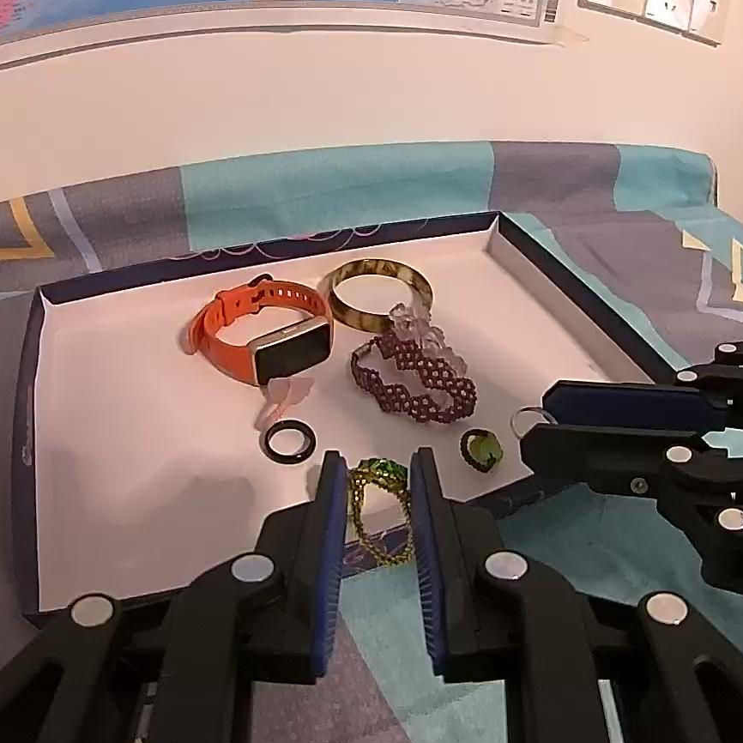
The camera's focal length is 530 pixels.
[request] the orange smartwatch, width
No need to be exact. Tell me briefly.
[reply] 7 centimeters wide.
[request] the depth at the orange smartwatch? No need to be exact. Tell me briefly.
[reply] The orange smartwatch sits about 25 centimeters away.
